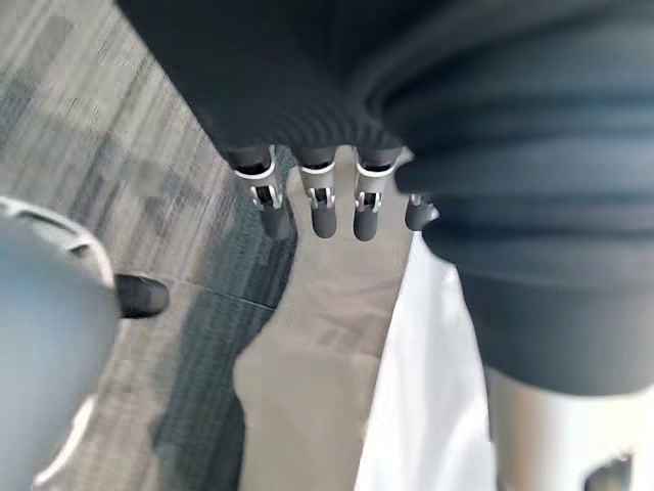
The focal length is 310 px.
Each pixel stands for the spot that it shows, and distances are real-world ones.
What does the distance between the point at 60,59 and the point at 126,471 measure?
0.74 m

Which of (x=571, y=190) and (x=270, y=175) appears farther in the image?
(x=270, y=175)

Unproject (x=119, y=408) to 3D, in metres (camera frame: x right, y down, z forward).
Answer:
(-0.363, 0.257, 0.519)

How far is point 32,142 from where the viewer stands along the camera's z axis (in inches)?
21.02

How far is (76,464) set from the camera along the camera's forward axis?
48.8cm

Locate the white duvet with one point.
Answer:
(434,408)

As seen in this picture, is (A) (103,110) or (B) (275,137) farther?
(A) (103,110)

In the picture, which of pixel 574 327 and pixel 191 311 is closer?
pixel 574 327

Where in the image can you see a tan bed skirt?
(317,358)

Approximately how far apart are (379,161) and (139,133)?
64.8cm

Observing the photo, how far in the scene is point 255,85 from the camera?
69mm

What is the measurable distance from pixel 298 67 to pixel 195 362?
2.042 ft

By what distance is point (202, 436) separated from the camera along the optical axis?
0.57m

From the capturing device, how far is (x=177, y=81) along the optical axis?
0.07m

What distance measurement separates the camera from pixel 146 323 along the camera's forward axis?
551mm

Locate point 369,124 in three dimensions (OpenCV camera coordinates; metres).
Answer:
(0.008, -0.032, 0.075)

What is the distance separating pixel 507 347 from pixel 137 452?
26.32 inches

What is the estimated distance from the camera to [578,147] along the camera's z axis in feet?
0.15

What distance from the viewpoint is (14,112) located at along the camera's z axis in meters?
0.53
